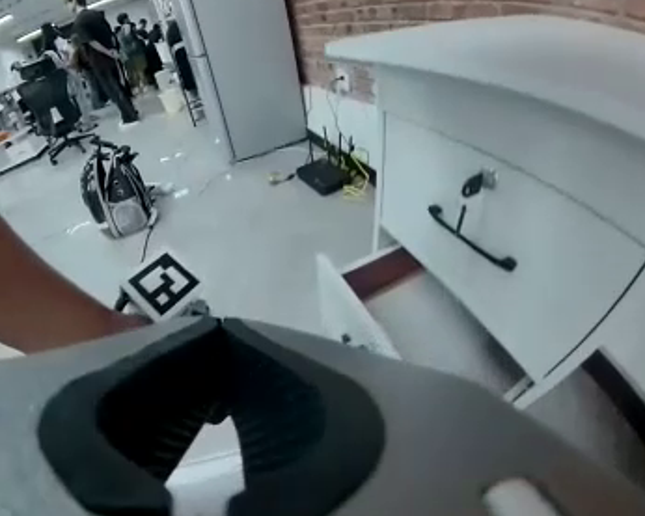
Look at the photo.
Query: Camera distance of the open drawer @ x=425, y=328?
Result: About 0.52 m.
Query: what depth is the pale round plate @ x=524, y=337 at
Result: Not found.
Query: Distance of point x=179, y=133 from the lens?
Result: About 2.12 m.
